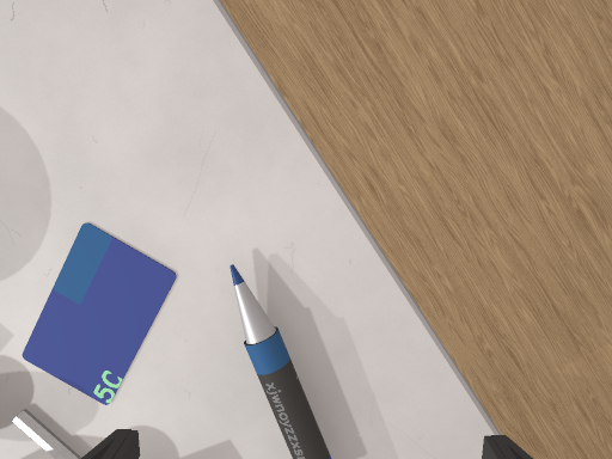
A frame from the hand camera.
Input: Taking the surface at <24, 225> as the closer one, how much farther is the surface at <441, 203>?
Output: 850 mm.
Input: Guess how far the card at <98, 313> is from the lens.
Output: 220 mm.
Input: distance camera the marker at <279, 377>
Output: 199 mm.
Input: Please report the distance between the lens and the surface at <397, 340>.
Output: 210 mm.
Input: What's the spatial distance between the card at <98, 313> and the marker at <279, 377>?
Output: 100 mm.
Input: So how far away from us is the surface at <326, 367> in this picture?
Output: 215 mm.
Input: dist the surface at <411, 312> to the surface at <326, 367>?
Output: 51 mm.
